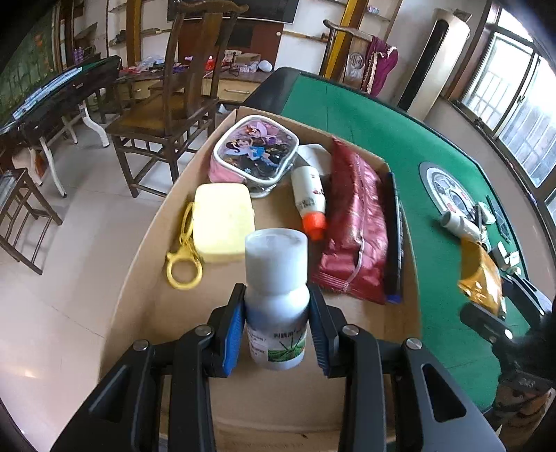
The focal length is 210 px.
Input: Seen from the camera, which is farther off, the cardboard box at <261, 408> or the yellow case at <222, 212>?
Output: yellow case
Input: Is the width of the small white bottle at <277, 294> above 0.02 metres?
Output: yes
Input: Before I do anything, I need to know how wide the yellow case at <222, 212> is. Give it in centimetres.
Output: 4.6
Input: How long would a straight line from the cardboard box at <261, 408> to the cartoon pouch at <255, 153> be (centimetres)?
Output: 21.0
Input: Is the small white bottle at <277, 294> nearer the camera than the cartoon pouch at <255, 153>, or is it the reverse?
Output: small white bottle
